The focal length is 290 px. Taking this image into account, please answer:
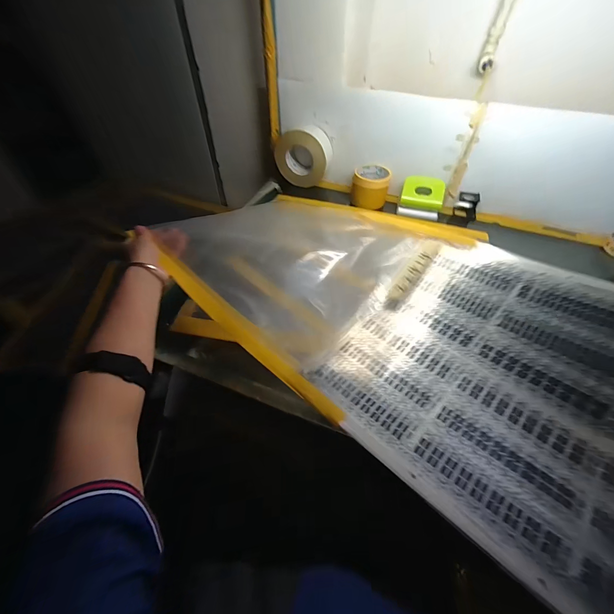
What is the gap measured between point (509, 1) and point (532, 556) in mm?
934

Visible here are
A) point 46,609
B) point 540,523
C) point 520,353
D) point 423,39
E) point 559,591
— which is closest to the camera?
point 46,609

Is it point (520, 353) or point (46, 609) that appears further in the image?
point (520, 353)

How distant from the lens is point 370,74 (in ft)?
2.621

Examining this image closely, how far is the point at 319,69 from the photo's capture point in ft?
2.182

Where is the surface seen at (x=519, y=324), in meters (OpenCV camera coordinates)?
(0.257, 0.021, 0.347)

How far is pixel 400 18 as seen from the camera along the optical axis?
2.285 ft

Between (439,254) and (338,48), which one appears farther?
(338,48)

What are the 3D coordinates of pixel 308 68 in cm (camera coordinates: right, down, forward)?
(0.4, -55.6, 66.6)

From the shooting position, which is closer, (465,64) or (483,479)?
(483,479)

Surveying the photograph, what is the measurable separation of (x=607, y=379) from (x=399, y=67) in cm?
85.6

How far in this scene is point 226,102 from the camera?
0.846 meters

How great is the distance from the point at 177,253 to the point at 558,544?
0.563 meters

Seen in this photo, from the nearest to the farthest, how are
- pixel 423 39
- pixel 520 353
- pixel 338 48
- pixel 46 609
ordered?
pixel 46 609 < pixel 520 353 < pixel 338 48 < pixel 423 39

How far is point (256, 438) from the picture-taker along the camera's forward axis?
1.768 feet

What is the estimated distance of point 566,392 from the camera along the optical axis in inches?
11.90

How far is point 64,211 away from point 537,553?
49.08 inches

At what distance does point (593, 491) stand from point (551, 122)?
731 mm

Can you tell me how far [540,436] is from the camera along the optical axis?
0.284 m

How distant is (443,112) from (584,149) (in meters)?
0.314

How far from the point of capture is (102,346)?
31.0 centimetres

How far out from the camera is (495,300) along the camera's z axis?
369 mm

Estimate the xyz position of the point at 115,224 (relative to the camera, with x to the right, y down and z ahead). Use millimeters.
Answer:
(-692, -299, 1035)
